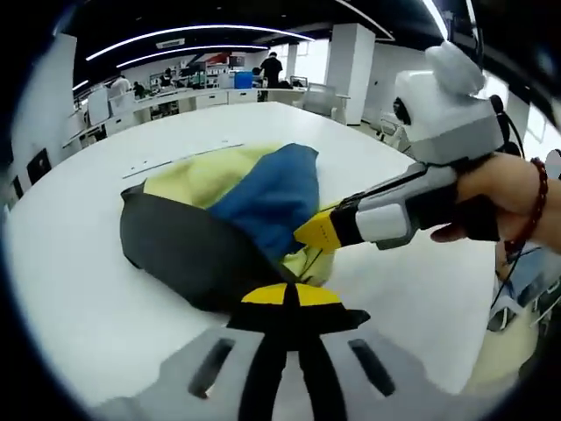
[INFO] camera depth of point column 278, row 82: 2191 millimeters
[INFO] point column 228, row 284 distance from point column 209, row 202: 83 millimeters
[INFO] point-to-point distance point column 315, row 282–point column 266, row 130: 452 millimeters
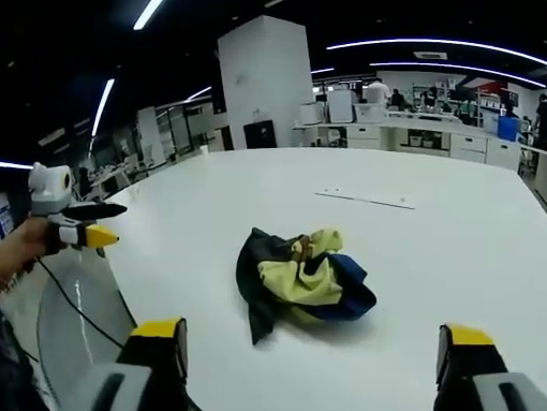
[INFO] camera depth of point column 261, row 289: 310 millimeters
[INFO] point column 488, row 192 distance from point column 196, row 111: 6671 millimeters
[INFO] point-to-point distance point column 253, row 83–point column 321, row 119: 1078 millimeters
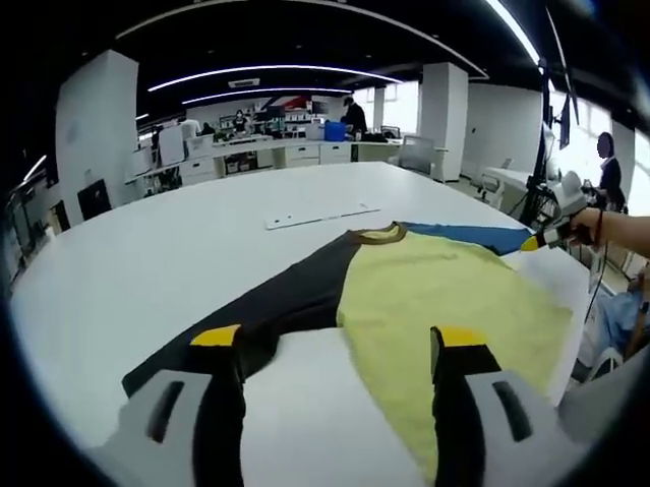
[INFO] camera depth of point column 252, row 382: 179 millimeters
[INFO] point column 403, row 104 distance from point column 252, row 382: 6187 millimeters
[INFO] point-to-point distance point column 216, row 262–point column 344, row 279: 235 millimeters
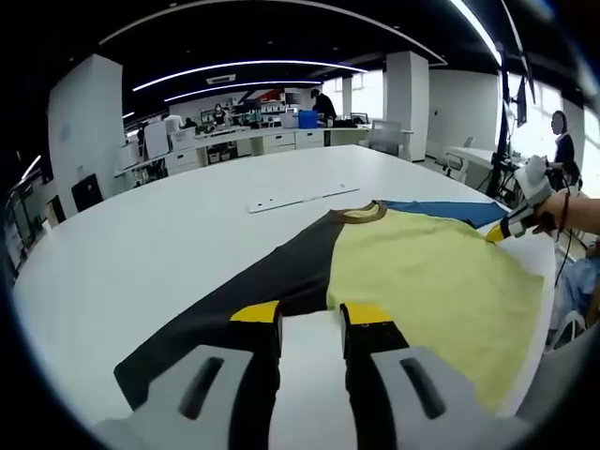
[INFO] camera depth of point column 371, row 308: 93 millimeters
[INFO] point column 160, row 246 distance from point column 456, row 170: 3256 millimeters
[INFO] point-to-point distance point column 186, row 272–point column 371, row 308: 291 millimeters
